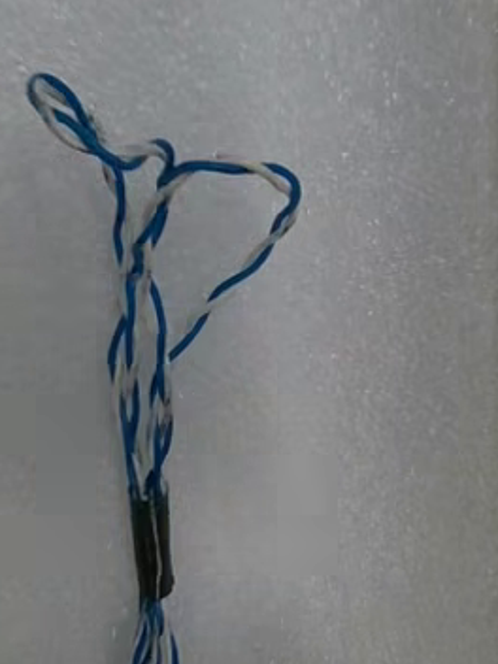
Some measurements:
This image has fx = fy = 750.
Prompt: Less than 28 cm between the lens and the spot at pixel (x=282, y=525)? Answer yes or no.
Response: yes

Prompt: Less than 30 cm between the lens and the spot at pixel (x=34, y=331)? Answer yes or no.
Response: yes

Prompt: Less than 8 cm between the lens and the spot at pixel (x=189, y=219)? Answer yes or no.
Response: no

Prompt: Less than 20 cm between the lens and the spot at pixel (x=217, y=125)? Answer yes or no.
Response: yes

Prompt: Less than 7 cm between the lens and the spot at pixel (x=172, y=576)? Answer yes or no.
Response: no

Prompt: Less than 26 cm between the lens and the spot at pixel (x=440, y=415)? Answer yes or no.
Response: yes

